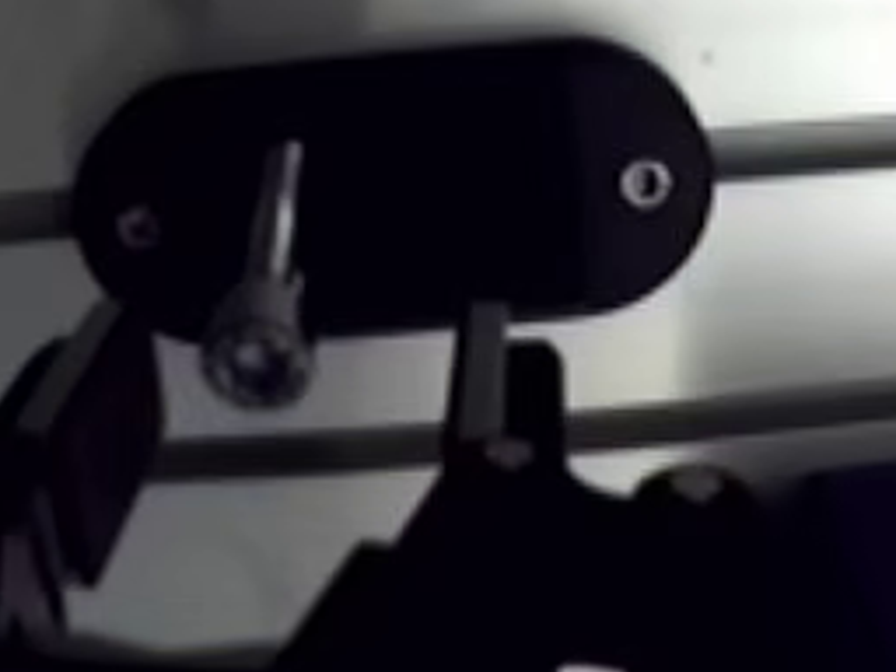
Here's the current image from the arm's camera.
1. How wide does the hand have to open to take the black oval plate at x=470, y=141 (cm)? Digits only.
4.5
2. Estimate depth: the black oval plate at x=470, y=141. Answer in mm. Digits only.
211
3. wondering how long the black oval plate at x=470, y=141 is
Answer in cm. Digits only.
10.5
